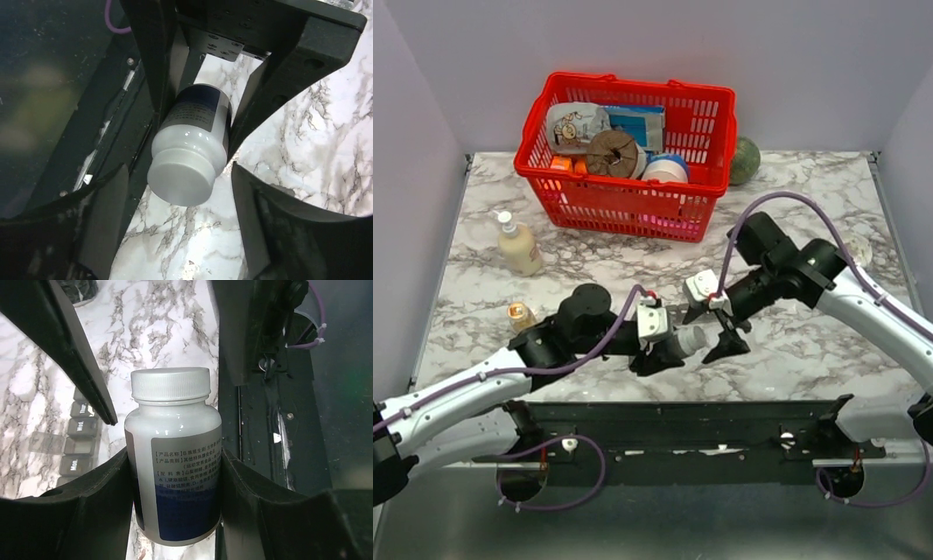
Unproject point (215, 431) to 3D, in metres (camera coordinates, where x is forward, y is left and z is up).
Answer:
(0.107, -0.013, -0.004)

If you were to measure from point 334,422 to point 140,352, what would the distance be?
34.3 cm

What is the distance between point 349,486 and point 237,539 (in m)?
0.306

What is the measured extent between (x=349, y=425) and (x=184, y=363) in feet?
0.927

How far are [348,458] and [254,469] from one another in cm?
14.0

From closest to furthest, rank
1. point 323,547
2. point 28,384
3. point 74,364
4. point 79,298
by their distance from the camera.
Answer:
point 323,547 → point 74,364 → point 28,384 → point 79,298

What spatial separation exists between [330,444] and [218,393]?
0.609 ft

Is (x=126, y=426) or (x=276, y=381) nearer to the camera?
(x=126, y=426)

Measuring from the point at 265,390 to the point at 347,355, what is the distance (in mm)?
172

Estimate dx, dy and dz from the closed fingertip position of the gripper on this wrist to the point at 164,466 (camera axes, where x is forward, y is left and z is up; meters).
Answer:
(-0.049, 0.004, 0.000)

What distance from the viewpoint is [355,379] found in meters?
0.383

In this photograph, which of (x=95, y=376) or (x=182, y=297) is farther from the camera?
(x=182, y=297)

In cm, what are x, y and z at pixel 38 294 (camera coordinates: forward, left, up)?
(6.9, 4.6, 3.9)

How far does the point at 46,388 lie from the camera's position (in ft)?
1.248

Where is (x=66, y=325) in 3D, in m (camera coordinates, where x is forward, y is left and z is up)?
(0.080, 0.043, 0.034)

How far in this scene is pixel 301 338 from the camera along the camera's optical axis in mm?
422

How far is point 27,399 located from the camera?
37.2 cm

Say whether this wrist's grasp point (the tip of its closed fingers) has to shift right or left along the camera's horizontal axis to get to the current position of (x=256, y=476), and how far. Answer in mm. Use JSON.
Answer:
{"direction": "right", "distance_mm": 35}

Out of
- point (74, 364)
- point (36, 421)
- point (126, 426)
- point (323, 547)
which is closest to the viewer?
point (323, 547)

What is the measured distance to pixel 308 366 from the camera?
1.292ft

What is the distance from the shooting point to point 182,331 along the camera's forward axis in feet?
1.411

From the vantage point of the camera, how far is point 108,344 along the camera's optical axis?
41.8 centimetres

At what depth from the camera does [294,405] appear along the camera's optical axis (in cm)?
36.3

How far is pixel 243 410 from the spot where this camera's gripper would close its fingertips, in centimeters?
23.9

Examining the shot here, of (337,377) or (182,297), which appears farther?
(182,297)

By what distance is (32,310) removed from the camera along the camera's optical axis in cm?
7.1

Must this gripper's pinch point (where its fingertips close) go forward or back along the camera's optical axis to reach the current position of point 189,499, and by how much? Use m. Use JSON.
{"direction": "back", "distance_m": 0.043}
